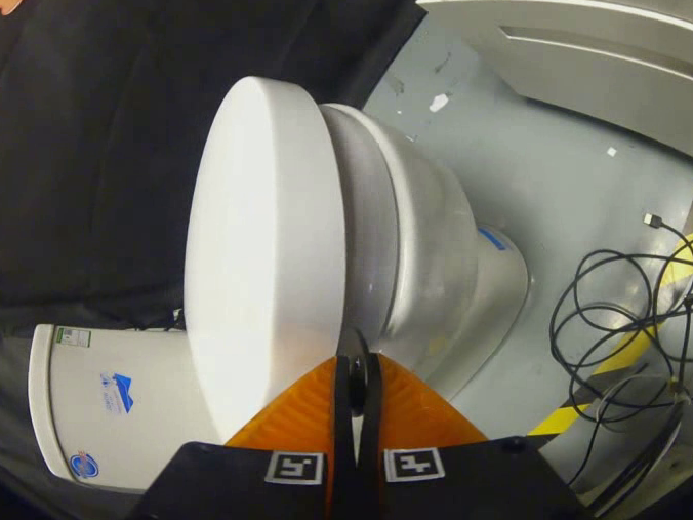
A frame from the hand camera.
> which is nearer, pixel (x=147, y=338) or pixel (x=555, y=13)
Pixel (x=555, y=13)
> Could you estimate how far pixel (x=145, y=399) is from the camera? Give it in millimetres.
392 millimetres
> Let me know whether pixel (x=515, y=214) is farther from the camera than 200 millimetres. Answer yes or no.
Yes
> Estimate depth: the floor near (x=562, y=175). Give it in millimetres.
435 millimetres
